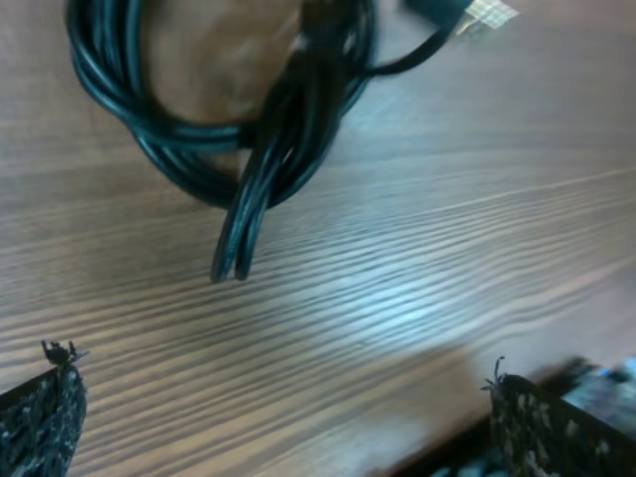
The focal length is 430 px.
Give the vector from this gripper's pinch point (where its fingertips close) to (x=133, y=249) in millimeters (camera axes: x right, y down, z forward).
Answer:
(-76, -29, 91)

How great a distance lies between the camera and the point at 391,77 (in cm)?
23.8

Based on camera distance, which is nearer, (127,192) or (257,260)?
(127,192)

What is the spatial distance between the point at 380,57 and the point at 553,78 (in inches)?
6.52

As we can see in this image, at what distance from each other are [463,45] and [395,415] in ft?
0.877

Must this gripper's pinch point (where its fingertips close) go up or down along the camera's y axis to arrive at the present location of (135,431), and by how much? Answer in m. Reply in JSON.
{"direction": "down", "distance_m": 0.065}

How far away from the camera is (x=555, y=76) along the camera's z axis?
0.320m

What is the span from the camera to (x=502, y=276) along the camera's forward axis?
0.365 meters

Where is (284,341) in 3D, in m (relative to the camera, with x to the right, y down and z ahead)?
(-0.020, 0.060, 0.252)

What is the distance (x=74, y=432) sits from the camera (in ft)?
0.293

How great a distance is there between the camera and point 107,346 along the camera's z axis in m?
0.193

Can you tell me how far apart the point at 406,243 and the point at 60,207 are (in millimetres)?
201

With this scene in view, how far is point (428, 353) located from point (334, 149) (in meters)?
0.191

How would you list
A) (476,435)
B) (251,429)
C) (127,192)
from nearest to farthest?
(127,192)
(251,429)
(476,435)

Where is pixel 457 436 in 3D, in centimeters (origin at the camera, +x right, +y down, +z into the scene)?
(13.1, 18.6, 40.8)

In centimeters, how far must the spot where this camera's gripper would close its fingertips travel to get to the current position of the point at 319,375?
19.1

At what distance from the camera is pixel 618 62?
36.2 cm

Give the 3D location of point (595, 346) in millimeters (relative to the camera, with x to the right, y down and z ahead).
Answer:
(334, 131, 532)

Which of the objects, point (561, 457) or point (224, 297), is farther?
point (224, 297)

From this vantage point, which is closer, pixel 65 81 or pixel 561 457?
pixel 561 457

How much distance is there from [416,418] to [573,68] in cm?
29.8

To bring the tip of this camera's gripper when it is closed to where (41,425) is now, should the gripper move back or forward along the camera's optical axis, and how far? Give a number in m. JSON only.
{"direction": "back", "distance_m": 0.018}

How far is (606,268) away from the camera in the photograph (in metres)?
0.477

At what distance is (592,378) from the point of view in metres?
0.496

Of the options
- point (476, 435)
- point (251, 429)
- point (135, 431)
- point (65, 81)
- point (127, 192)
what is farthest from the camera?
point (476, 435)

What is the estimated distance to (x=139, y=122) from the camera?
15.7 cm

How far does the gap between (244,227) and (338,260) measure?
11.7 cm
